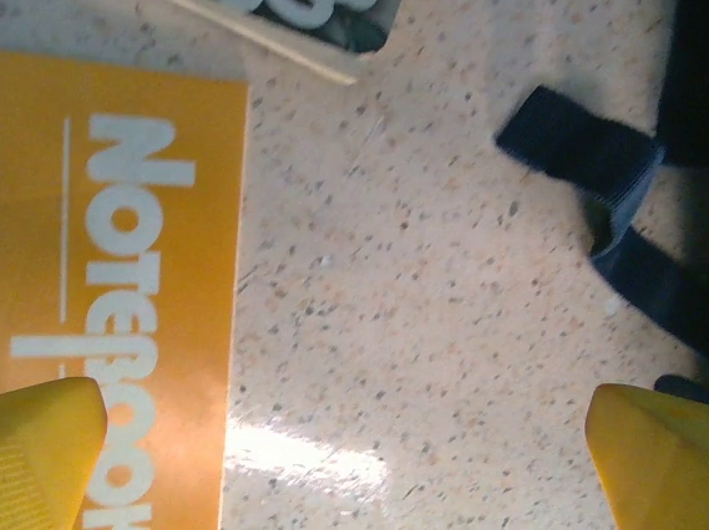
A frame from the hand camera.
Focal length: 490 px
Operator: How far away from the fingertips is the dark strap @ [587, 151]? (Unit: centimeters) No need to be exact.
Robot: about 11cm
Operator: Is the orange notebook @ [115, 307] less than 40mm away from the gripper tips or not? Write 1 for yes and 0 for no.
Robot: 0
